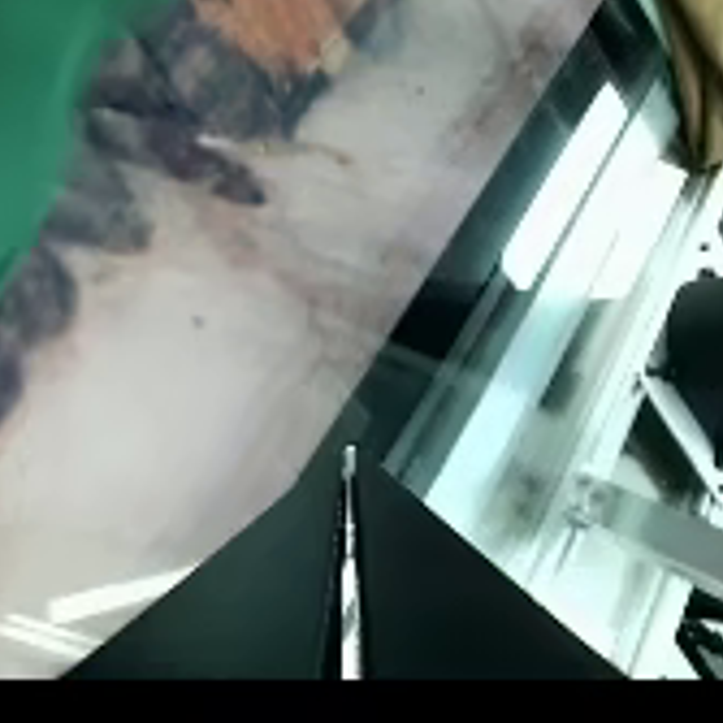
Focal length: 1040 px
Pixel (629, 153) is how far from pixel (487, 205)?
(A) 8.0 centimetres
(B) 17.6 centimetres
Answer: (B) 17.6 centimetres
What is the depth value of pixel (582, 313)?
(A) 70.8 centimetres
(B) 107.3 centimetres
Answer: (A) 70.8 centimetres
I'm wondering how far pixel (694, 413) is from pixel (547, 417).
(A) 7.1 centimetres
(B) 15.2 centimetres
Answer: (B) 15.2 centimetres
